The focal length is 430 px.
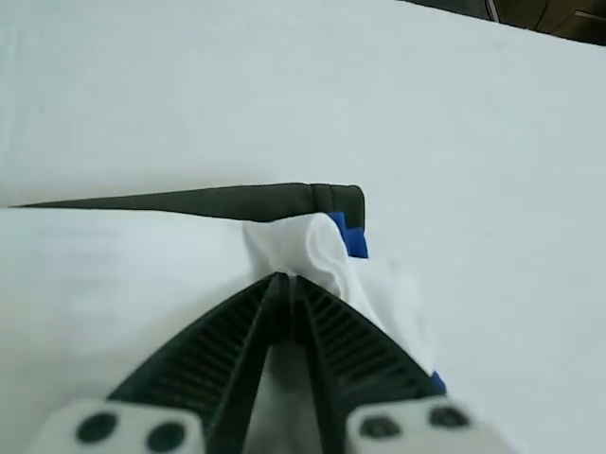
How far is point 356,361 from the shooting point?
0.095 meters

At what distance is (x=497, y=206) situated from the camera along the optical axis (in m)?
0.232

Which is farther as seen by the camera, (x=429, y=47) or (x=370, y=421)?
(x=429, y=47)

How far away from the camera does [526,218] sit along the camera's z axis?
23.6 cm

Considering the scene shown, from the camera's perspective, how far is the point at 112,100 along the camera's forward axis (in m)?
0.182

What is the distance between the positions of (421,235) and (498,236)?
1.84 inches

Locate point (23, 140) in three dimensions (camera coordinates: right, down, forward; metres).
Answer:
(-0.111, -0.033, 0.164)

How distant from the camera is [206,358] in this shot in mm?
96

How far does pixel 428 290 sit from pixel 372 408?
5.13 inches

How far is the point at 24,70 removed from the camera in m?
0.172

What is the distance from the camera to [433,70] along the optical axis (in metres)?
0.248

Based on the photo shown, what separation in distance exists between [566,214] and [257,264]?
19.4 centimetres

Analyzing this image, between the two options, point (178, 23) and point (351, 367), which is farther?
point (178, 23)

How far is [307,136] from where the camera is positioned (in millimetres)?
208

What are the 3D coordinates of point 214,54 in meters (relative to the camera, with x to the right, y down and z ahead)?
(-0.047, -0.083, 0.205)

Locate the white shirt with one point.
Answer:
(317, 248)

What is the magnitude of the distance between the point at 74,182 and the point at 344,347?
12.9 centimetres

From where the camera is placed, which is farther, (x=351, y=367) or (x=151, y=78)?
(x=151, y=78)
